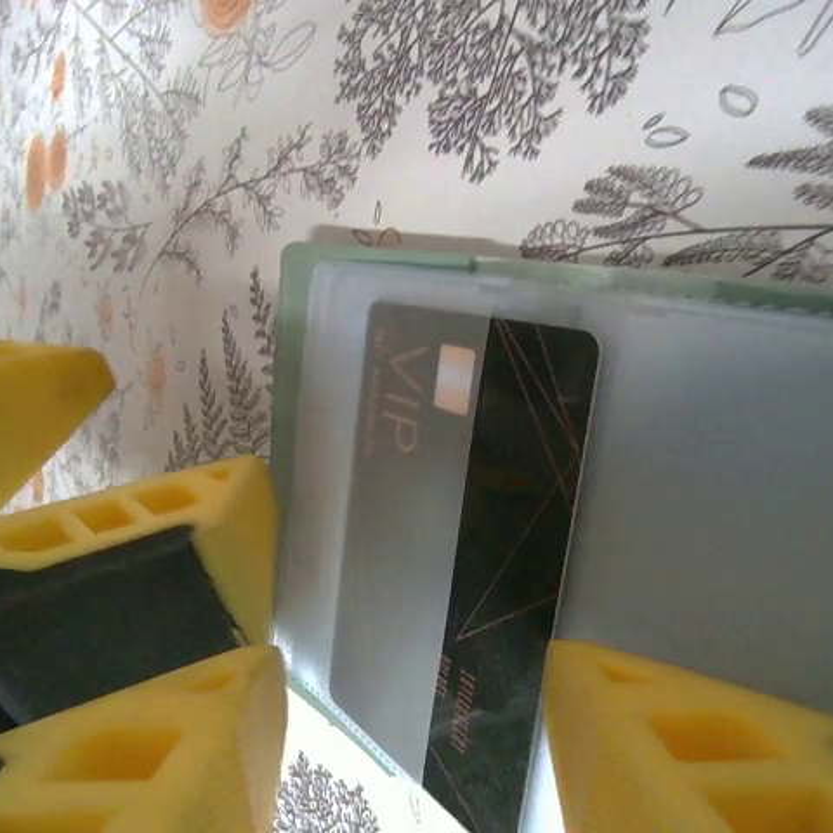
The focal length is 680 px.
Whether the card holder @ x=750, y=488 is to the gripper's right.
Yes.
